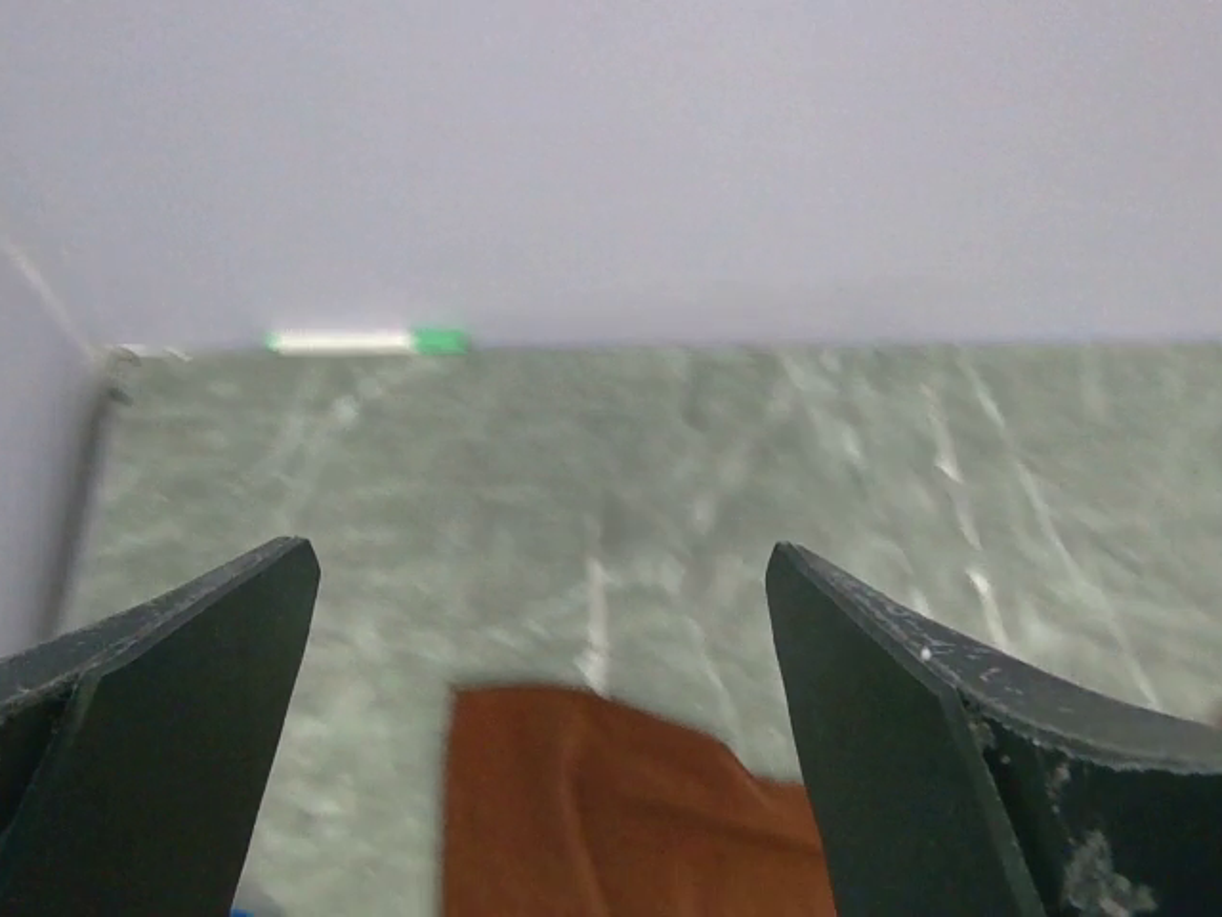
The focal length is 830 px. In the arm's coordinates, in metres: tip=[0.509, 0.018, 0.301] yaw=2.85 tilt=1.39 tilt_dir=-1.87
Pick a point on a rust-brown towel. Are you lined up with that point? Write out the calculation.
Rust-brown towel: pixel (611, 816)
Spot straight below the gripper: (546, 784)
Error right in the image ≈ 0.032 m
Error up in the image ≈ -0.014 m
Image right, in the arm's axes = (cos(yaw), sin(yaw)) = (cos(2.85), sin(2.85)) = (-0.958, 0.287)
Image up, in the arm's axes = (-sin(yaw), cos(yaw)) = (-0.287, -0.958)
Move = error right × image right + error up × image up = 0.032 × (-0.958, 0.287) + (-0.014) × (-0.287, -0.958) = (-0.027, 0.023) m
New position = tip + move = (0.509, 0.018) + (-0.027, 0.023) = (0.482, 0.041) m
Distance to move = √((-0.027)² + 0.023²) = 0.035 m
Lined up (within 0.02 m)? 0.035 ≥ 0.02, so no
